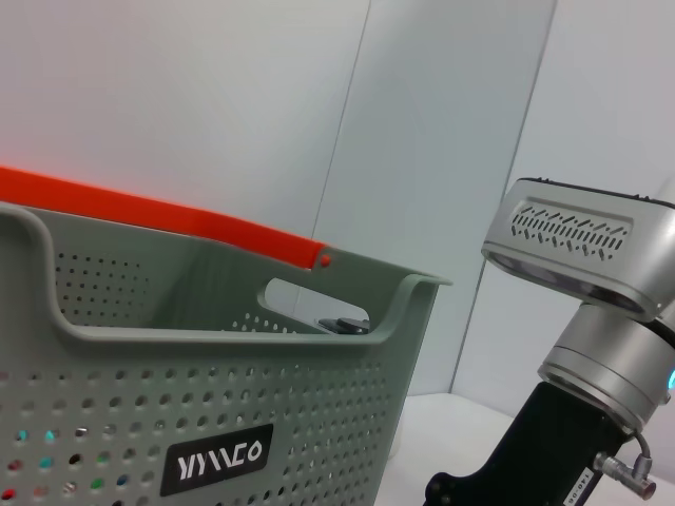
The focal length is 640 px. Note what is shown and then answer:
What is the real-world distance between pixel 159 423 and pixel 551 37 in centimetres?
87.1

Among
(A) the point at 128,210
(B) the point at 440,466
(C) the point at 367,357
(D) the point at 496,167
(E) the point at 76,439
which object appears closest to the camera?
(E) the point at 76,439

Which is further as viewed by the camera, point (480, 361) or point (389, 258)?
point (480, 361)

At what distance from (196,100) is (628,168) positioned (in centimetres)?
60.2

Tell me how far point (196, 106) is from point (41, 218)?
15.6 cm

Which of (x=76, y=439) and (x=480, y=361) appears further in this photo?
(x=480, y=361)

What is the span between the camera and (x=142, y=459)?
0.245 metres

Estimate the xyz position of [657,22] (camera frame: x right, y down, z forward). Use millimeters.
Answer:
(430, -310, 852)

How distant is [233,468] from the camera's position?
0.924 feet

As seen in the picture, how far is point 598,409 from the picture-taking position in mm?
352

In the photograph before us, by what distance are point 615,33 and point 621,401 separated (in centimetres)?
69.8

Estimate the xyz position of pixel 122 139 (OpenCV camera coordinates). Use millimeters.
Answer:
(-158, -90, 491)

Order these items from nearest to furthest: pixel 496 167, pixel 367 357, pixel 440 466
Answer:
pixel 367 357 < pixel 440 466 < pixel 496 167

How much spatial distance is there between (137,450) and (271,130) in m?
0.401

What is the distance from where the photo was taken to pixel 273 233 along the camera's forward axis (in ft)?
1.703

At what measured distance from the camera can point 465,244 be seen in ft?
2.969

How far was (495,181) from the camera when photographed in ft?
3.033

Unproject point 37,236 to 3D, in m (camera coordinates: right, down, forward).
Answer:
(-0.087, -0.006, 0.193)

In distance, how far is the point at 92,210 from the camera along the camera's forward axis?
47.4cm

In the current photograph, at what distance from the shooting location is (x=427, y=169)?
79.3cm

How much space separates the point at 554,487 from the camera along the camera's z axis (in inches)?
13.93

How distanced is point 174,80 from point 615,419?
393 mm

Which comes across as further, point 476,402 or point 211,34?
point 476,402
